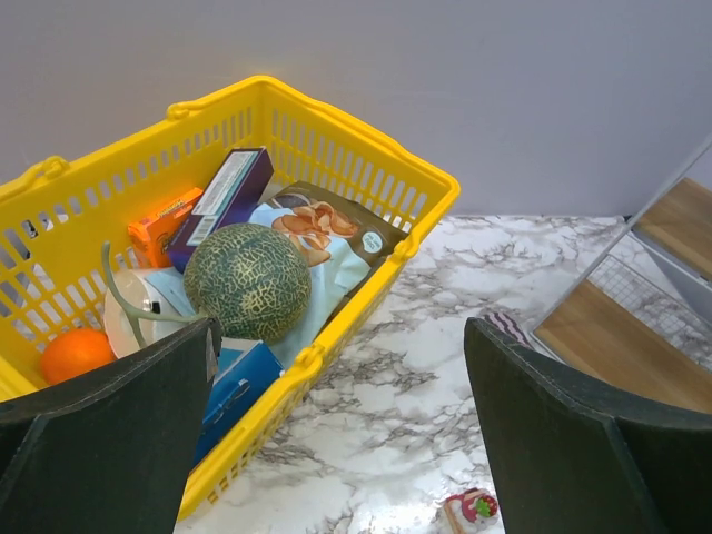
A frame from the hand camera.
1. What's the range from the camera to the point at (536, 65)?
That's 64.7 centimeters.
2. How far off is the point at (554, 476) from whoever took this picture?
8.1 centimeters.
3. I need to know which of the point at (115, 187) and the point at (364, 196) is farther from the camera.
The point at (364, 196) is more distant.
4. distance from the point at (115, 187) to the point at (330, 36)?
The distance is about 32.8 centimeters.
